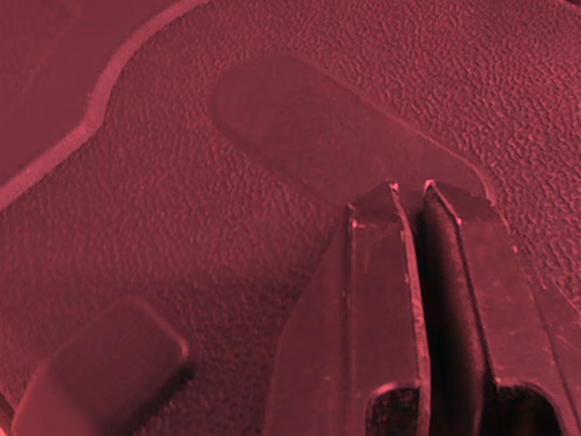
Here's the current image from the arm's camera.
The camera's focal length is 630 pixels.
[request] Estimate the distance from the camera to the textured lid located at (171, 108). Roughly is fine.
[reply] 14cm
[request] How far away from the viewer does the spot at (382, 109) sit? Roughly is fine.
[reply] 13cm
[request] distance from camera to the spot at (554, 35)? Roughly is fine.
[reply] 14cm
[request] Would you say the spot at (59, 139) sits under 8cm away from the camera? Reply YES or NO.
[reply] NO
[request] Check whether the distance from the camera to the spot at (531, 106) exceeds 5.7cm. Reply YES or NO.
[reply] YES
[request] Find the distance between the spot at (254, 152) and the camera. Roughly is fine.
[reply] 13cm
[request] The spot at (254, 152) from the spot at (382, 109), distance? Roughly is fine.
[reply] 3cm
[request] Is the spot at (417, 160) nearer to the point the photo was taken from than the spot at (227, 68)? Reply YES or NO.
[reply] YES
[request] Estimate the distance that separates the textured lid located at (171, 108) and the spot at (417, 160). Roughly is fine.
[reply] 6cm
